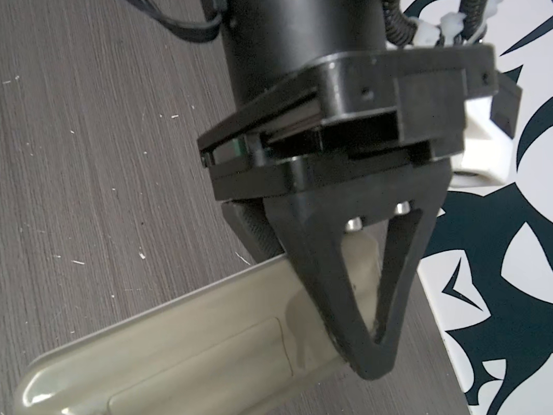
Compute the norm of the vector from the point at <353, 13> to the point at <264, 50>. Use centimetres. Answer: About 2.8 cm
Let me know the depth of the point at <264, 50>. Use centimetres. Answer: About 11.1 cm
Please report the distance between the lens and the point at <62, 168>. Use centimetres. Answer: About 35.1 cm
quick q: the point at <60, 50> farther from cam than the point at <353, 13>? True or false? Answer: True
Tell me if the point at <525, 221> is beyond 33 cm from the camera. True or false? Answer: True
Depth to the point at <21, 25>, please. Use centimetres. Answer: About 38.9 cm
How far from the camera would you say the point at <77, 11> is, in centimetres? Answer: About 43.5 cm
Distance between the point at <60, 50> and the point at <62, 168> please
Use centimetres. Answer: About 13.9 cm
